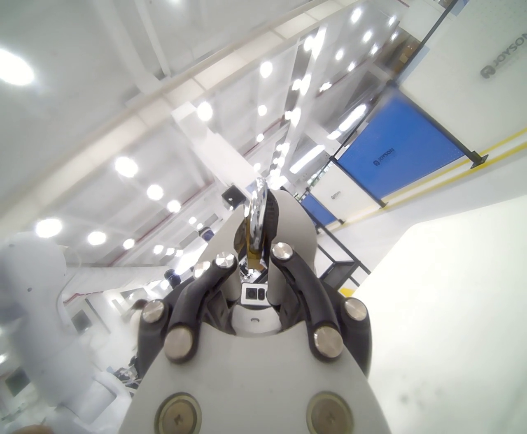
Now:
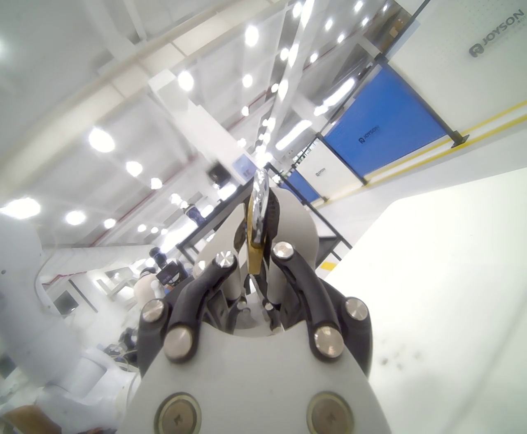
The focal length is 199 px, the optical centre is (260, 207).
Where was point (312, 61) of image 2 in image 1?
[324, 89]
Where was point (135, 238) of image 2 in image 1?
[151, 259]
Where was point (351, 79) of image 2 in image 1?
[363, 105]
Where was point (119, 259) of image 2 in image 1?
[134, 280]
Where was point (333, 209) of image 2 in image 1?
[349, 232]
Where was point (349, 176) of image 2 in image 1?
[365, 198]
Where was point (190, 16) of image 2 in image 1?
[210, 54]
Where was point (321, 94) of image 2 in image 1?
[333, 120]
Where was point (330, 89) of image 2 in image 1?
[343, 115]
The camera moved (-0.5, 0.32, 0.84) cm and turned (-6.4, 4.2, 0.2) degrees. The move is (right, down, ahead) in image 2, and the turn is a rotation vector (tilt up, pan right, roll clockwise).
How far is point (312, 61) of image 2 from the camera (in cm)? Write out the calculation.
Same point in image 1: (324, 89)
Lens distortion: small
Corrected for the turn = (324, 89) rotated by (6.4, -4.2, -0.2) degrees = (312, 60)
Disparity in y = 60 - 61 = -1 px, too small to triangulate
Depth: about 535.5 cm
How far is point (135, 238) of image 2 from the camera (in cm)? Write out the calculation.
Same point in image 1: (151, 259)
Lens distortion: small
Corrected for the turn = (151, 259) rotated by (6.4, -4.2, -0.2) degrees = (134, 238)
Disparity in x = 134 - 135 = -1 px, too small to triangulate
Depth: about 625.7 cm
